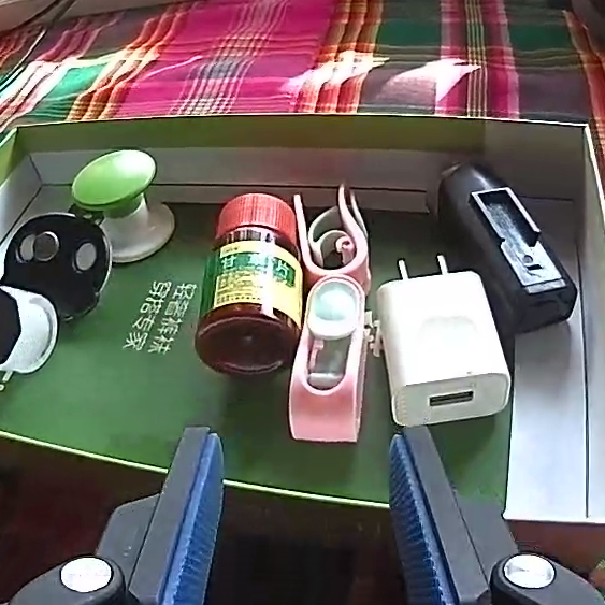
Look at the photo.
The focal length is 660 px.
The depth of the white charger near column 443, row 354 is 17.7 centimetres.
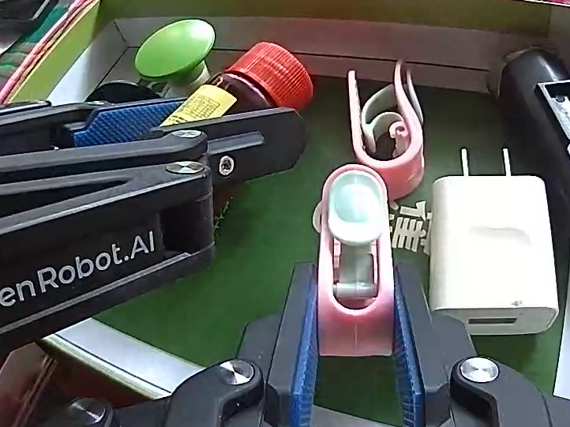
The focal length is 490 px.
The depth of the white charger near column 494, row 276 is 11.3 centimetres.
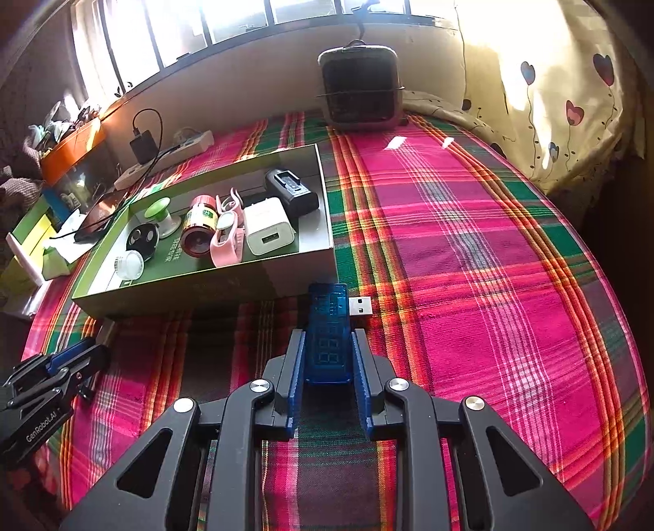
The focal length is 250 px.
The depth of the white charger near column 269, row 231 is 17.1 centimetres.
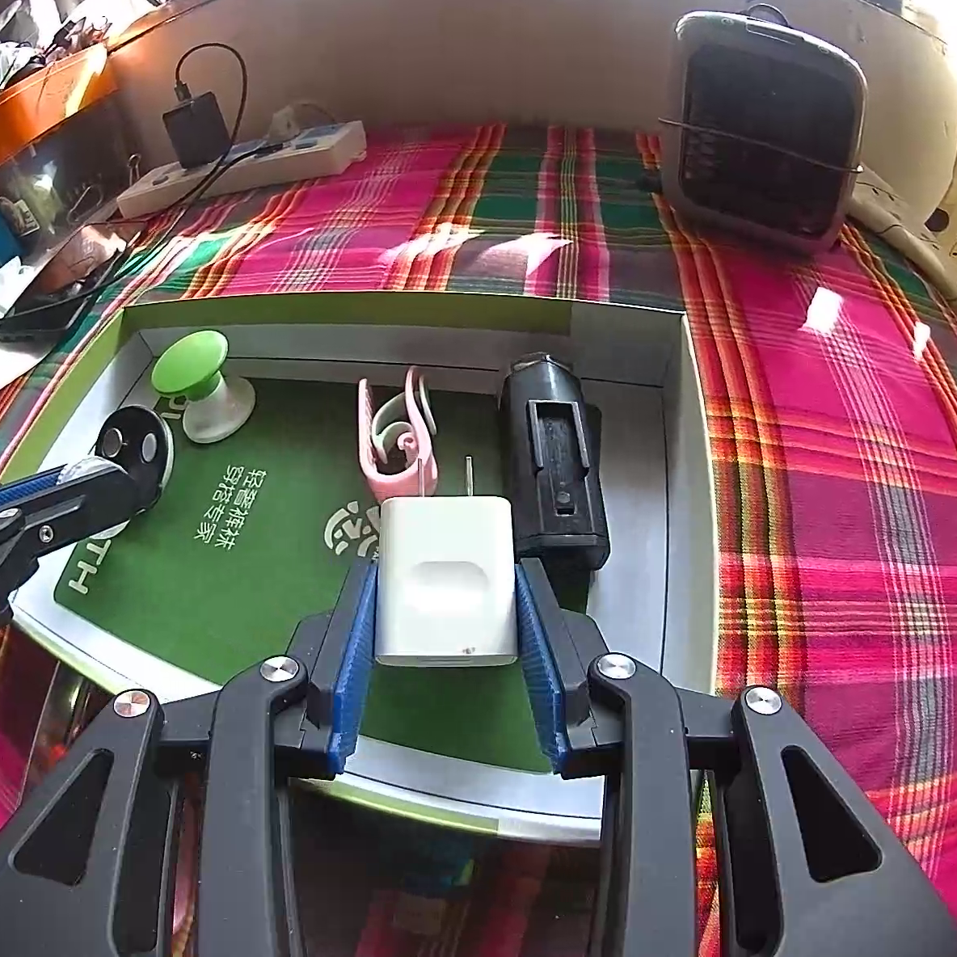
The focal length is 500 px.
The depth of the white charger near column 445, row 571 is 11.3 centimetres.
